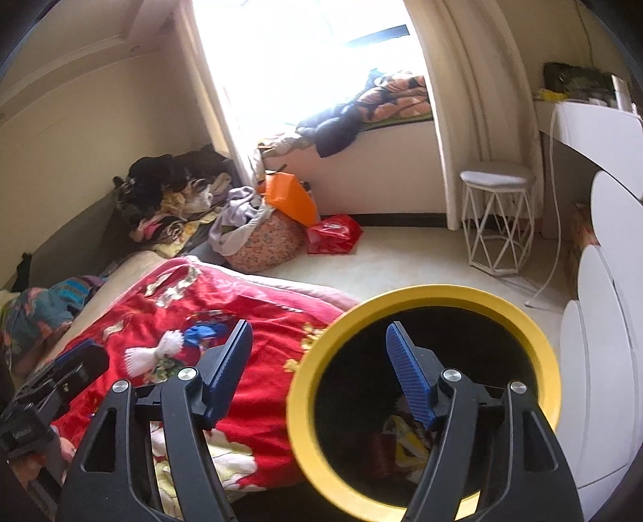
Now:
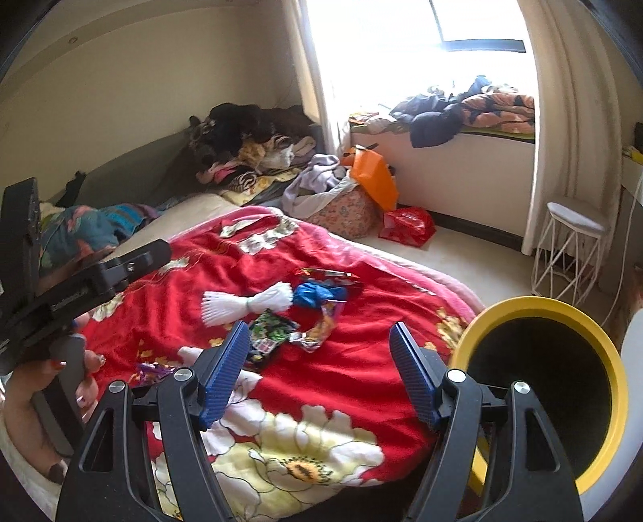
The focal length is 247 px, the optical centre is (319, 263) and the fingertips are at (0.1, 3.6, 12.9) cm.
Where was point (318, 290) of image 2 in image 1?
[199, 331]
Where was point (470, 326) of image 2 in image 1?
[319, 338]
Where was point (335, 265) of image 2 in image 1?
[218, 304]
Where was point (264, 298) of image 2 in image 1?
[161, 346]
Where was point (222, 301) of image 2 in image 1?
[138, 354]
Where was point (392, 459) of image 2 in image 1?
[266, 467]
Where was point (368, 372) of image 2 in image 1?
[237, 394]
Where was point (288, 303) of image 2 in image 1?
[179, 347]
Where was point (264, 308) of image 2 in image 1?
[163, 355]
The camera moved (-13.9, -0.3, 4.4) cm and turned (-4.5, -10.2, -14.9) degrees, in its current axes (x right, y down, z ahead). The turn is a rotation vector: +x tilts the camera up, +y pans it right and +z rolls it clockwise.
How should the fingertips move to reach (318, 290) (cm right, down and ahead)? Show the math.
In image 1: (199, 331)
Lens distortion: too large to triangulate
Depth by eye ≈ 33.0 cm
Right of the camera = (x − centre x) × depth ÷ focal length = (318 − 319) × 33.0 ÷ 247 = -0.1 cm
Down from the camera = (y − centre y) × depth ÷ focal length = (290 − 263) × 33.0 ÷ 247 = 3.6 cm
Offset = (right, down, depth) − fingertips = (-0.1, 3.6, 33.0) − (0.1, 3.6, 12.9) = (-0.2, 0.0, 20.1) cm
Between the fingers? no
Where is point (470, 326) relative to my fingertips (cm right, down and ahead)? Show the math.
In image 1: (319, 338)
Lens distortion: too large to triangulate
Depth by eye ≈ 22.9 cm
Right of the camera ≈ 16.6 cm
Down from the camera ≈ 6.9 cm
Offset = (right, down, depth) − fingertips = (16.6, 6.9, 22.9) − (0.1, 3.6, 12.9) = (16.5, 3.3, 10.0) cm
Between the fingers? no
